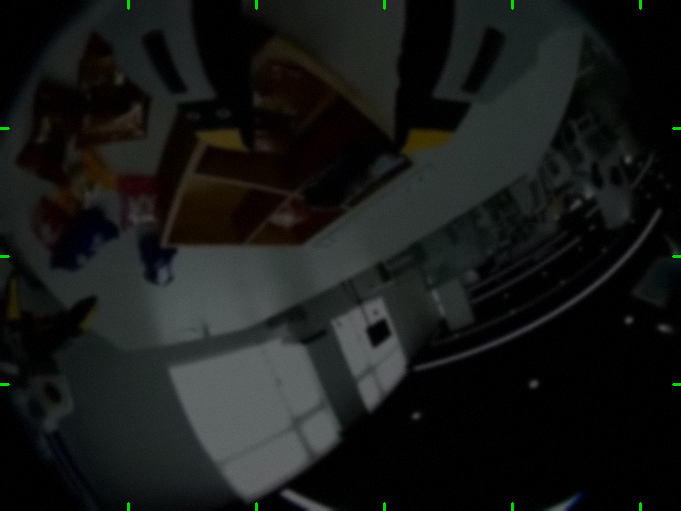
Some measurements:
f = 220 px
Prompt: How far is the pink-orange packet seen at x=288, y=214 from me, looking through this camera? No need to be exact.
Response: The camera is 26 cm from the pink-orange packet seen at x=288, y=214.

